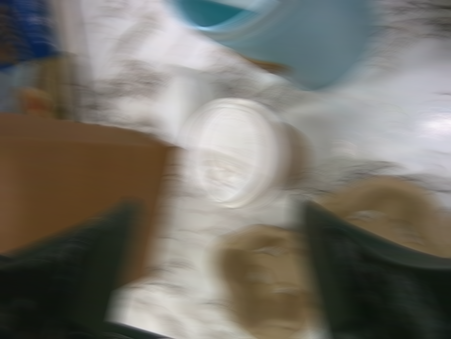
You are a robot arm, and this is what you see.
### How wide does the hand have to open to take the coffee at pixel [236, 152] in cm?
In reality, the coffee at pixel [236, 152] is 8.6 cm wide.

